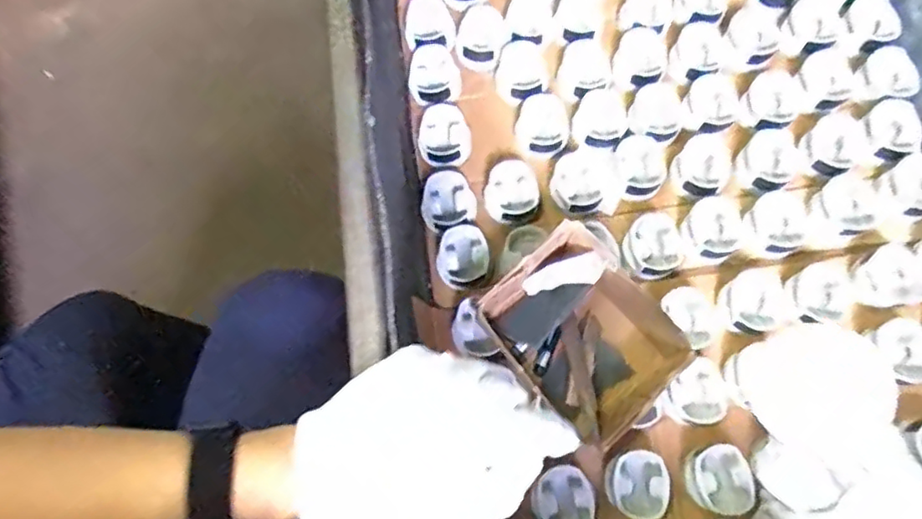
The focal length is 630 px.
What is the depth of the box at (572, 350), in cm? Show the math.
Edge pixels: (513, 267), (645, 412)
True size ≈ 22.8 cm
Size in pixels = √((645 - 513)² + (412 - 267)²) = 196 px
Distance = focal length × true size / size in pixels = 630 × 22.8 / 196 = 73.3 cm
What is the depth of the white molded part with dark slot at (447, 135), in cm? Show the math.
Edge pixels: (444, 103), (444, 166)
True size ≈ 8.9 cm
Size in pixels = 166 - 103 = 63 px
Distance = focal length × true size / size in pixels = 630 × 8.9 / 63 = 89.0 cm
